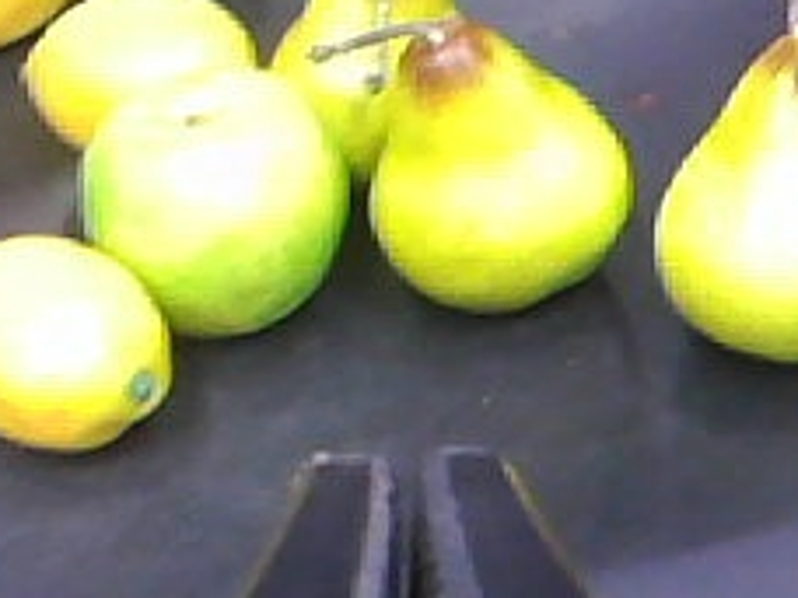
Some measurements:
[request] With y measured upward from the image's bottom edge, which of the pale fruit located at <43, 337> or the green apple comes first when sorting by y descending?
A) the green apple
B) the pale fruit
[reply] A
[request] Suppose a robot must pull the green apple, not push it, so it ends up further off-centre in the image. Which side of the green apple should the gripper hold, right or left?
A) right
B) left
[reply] B
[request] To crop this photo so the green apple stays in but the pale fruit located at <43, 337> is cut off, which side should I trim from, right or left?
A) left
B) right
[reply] A
